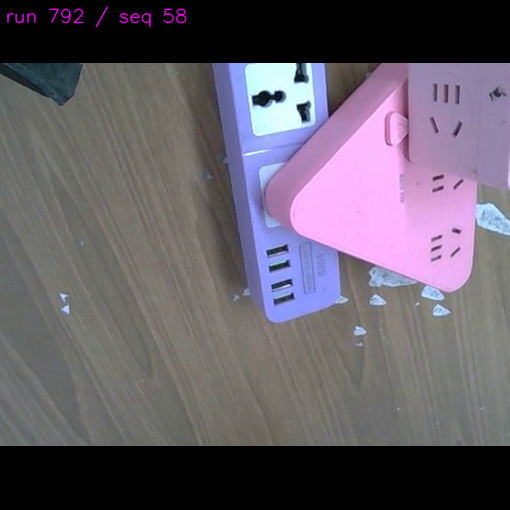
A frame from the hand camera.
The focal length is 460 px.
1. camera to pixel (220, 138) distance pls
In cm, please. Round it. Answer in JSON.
{"value_cm": 27}
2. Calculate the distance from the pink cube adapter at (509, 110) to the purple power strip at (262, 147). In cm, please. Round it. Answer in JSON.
{"value_cm": 11}
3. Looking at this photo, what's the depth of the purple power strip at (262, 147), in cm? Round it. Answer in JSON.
{"value_cm": 23}
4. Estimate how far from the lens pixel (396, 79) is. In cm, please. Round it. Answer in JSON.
{"value_cm": 21}
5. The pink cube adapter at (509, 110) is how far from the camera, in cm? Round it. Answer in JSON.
{"value_cm": 16}
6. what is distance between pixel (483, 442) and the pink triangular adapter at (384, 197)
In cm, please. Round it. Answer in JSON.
{"value_cm": 27}
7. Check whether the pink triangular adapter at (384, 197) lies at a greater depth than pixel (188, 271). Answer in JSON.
{"value": false}
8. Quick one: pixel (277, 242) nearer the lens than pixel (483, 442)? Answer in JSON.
{"value": true}
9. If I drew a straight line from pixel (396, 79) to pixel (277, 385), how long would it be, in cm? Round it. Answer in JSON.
{"value_cm": 23}
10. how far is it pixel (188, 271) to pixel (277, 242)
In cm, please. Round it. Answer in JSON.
{"value_cm": 8}
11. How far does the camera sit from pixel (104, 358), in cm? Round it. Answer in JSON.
{"value_cm": 34}
